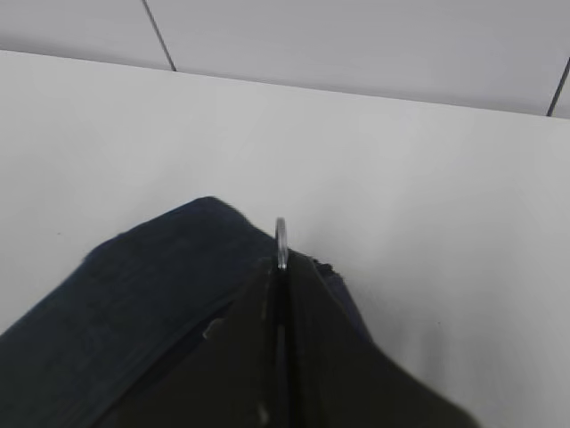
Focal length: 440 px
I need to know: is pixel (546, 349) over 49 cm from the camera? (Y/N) N
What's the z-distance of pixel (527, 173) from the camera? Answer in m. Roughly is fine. 0.35 m
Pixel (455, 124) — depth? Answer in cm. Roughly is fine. 40 cm
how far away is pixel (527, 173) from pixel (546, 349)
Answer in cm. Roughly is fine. 14 cm
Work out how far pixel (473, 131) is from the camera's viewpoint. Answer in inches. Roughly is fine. 15 in
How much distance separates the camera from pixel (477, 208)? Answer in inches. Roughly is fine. 13 in
